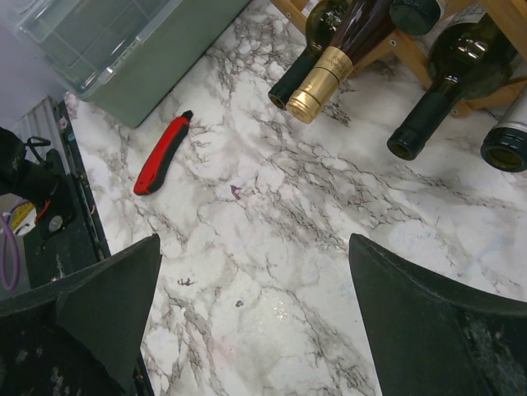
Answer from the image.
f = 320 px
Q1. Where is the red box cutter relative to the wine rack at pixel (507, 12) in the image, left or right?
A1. Left.

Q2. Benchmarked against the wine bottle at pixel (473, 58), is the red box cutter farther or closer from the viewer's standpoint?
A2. Farther.

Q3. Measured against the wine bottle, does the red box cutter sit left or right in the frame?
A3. Left.

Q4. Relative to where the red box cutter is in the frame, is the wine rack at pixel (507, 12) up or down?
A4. Up.

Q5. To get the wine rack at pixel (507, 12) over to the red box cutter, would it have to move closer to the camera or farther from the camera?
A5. Farther.

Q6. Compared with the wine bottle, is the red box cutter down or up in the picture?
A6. Down.

